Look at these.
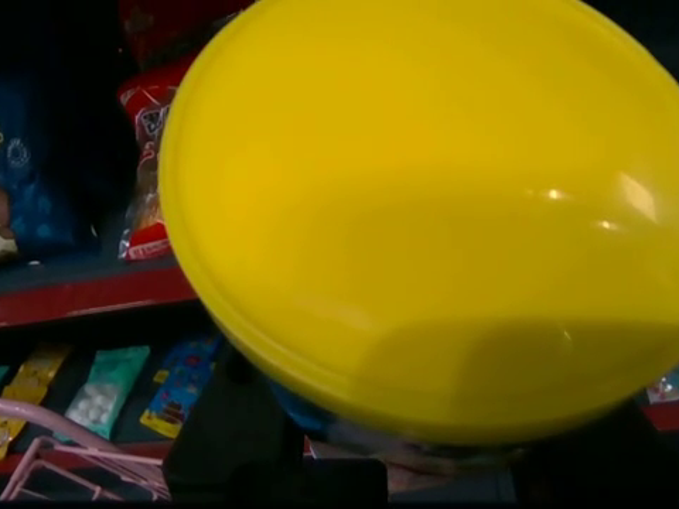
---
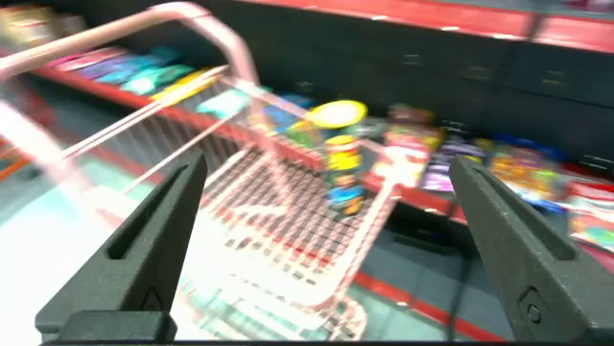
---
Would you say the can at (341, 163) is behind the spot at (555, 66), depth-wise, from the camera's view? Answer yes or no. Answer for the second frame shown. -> no
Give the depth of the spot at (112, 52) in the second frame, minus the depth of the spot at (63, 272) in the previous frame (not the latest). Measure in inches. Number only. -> 30.4
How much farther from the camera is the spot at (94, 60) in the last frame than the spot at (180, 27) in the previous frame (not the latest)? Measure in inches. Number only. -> 27.5
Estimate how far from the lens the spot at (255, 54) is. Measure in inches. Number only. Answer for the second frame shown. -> 43.1
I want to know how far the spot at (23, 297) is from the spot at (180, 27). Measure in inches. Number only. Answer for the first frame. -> 15.9
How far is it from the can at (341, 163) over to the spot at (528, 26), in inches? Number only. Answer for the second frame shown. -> 13.7
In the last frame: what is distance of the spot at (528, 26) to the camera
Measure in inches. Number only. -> 18.4
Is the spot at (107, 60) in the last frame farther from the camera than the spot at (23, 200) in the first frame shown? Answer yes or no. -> yes
